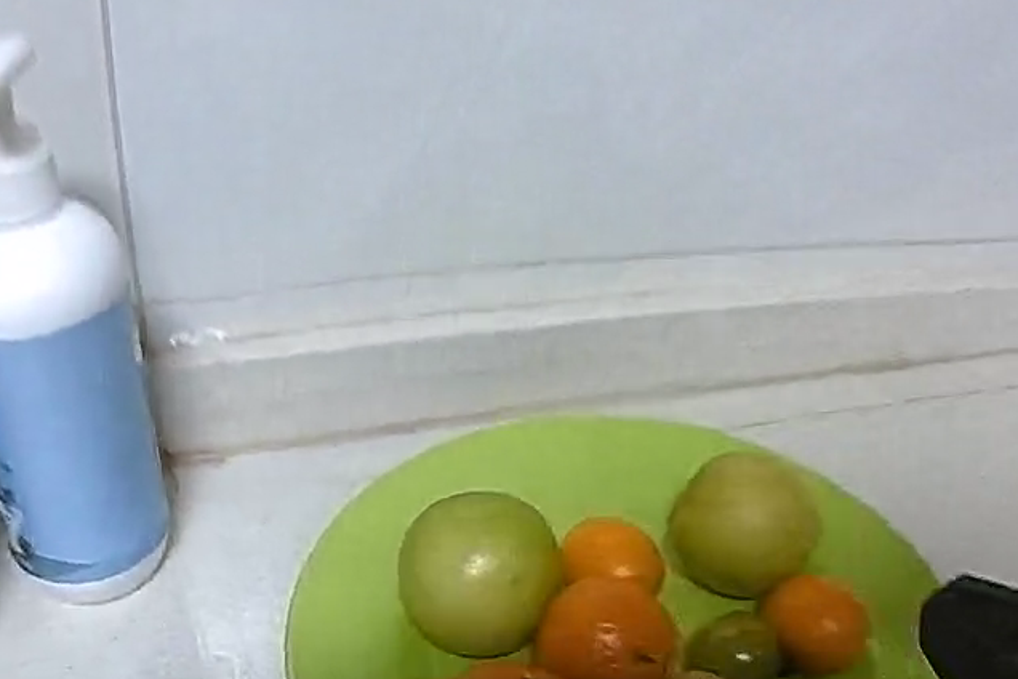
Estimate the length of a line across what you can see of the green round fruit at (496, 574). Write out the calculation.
Actual size ≈ 4.9 cm
Endpoints: (399, 574), (562, 574)
Apparent size = 562 - 399 = 163 px
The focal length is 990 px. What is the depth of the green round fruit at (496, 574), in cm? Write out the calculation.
Depth = focal length * actual size / apparent size = 990 * 4.9 / 163 = 29.8 cm
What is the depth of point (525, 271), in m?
0.402
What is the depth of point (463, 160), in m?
0.366
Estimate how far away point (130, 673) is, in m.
0.304
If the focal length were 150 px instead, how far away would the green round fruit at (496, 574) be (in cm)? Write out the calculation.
Depth = focal length * actual size / apparent size = 150 * 4.9 / 163 = 4.5 cm
